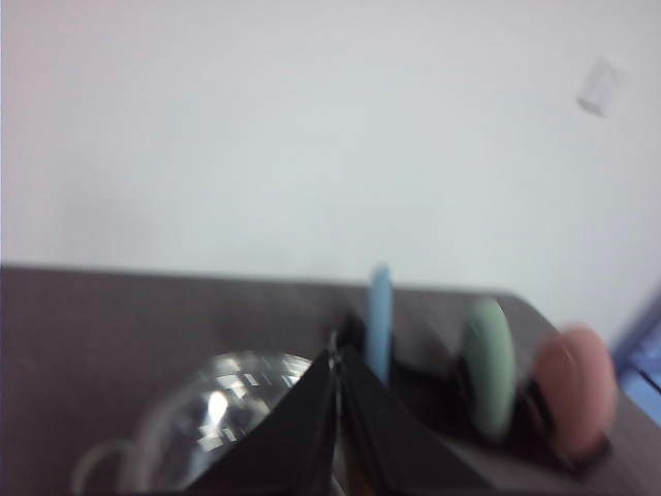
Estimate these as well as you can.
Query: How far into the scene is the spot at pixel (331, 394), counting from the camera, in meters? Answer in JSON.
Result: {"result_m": 0.090}
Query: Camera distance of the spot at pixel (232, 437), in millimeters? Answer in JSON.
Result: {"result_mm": 484}
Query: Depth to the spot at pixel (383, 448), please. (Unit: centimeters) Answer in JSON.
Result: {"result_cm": 6.7}
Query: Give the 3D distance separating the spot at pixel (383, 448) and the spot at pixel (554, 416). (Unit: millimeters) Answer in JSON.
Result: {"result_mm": 716}
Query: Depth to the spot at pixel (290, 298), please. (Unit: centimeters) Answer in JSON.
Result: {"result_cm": 86.0}
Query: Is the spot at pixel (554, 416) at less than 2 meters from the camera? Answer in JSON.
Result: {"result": true}
